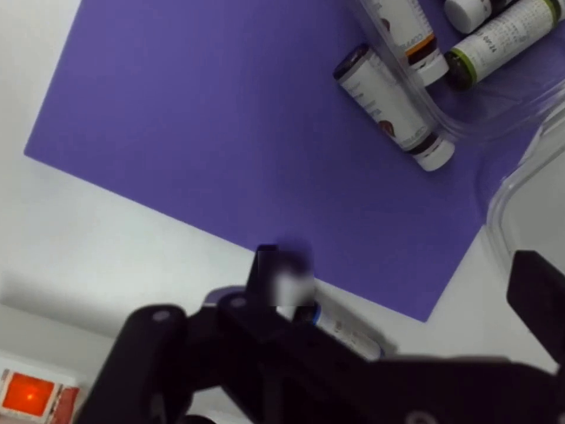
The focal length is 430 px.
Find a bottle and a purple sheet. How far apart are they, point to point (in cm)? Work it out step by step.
Bottle: at (364, 75), depth ≈ 22.1 cm
Purple sheet: at (199, 116), depth ≈ 23.5 cm
Offset in the image plane ≈ 9.0 cm
Depth offset = 23.5 - 22.1 = 1.4 cm
Distance = √(offset in the image plane² + depth offset²) = √(9.0² + 1.4²) = 9.1 cm
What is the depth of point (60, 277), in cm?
24.6
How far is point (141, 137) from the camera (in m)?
0.23
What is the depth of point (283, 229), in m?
0.26
